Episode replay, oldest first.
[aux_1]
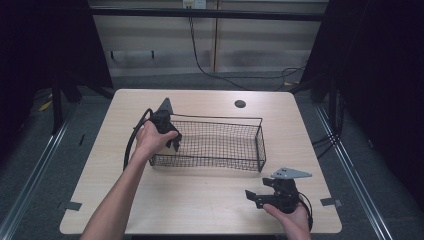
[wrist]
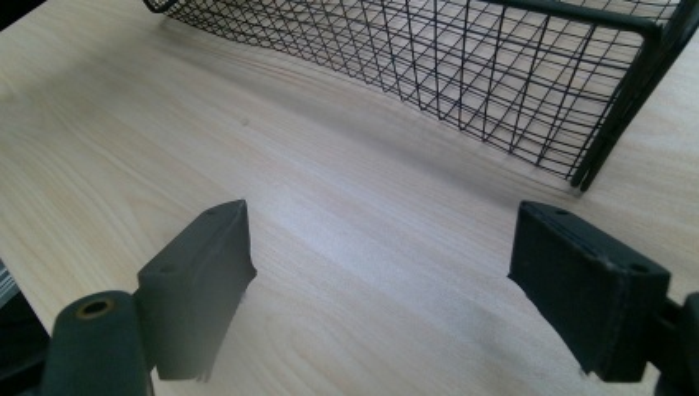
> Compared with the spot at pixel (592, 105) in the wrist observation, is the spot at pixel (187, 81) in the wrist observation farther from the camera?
yes
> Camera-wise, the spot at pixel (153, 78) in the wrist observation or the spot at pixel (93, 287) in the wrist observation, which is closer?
the spot at pixel (93, 287) in the wrist observation
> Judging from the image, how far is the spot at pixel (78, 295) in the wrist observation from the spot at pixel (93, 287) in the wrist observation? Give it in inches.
0.3 inches
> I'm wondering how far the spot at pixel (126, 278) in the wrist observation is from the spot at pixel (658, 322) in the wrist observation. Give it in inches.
8.1 inches
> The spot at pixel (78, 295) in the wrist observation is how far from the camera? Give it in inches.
7.2 inches
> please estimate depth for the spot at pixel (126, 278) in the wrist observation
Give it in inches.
7.1 inches
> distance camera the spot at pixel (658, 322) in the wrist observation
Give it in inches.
2.5 inches
